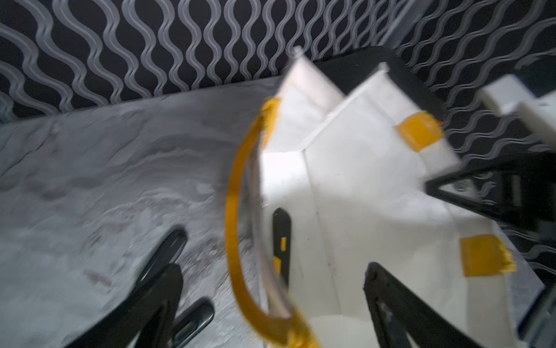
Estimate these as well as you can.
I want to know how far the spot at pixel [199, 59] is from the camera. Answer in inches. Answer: I'd say 16.4 in.
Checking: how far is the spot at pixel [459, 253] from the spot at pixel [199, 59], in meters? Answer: roughly 0.516 m
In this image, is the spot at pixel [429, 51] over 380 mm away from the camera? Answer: yes
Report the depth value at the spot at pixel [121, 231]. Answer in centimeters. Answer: The spot at pixel [121, 231] sits about 30.6 cm away.
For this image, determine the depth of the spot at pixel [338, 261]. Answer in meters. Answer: 0.350 m, roughly.
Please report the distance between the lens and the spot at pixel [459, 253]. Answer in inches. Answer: 8.6 in or so.
